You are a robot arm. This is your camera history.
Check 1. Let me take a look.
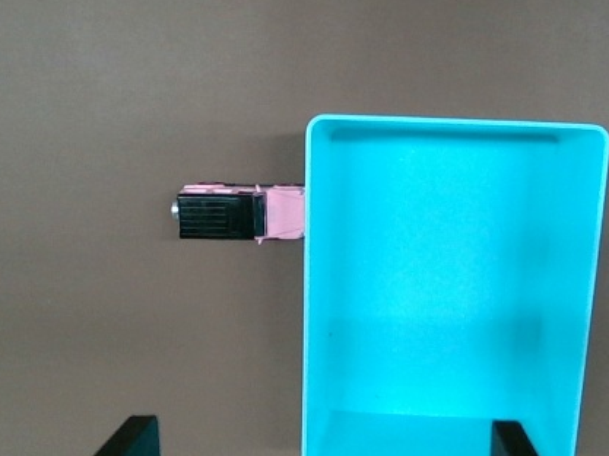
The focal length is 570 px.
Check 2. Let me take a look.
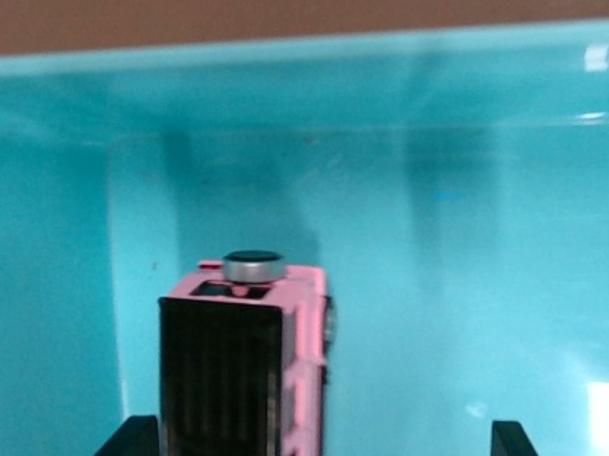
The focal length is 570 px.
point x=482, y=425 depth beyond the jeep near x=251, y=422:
3 centimeters
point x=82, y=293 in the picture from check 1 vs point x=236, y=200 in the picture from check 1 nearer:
point x=236, y=200 in the picture from check 1
